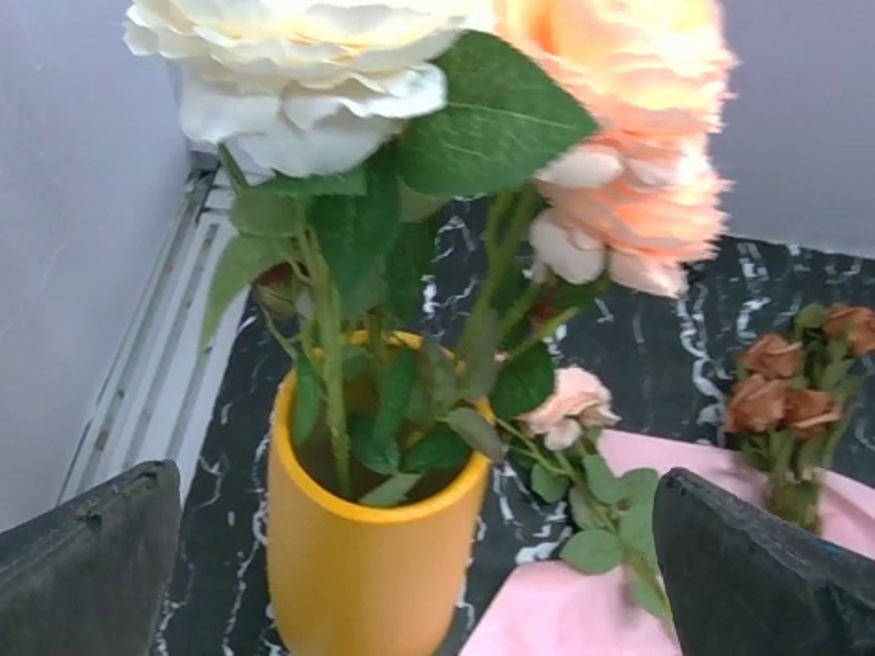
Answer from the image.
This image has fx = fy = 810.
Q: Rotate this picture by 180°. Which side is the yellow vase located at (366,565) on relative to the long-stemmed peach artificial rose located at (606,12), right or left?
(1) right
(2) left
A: 1
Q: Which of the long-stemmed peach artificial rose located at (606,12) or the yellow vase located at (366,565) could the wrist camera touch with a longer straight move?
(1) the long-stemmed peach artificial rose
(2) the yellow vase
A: 2
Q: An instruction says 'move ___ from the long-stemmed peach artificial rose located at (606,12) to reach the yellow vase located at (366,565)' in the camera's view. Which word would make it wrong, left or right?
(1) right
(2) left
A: 1
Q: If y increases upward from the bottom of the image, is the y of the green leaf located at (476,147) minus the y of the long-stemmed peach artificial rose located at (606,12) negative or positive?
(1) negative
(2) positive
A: 1
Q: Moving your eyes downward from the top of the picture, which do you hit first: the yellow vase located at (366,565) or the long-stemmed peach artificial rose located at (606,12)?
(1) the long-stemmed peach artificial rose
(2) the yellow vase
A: 1
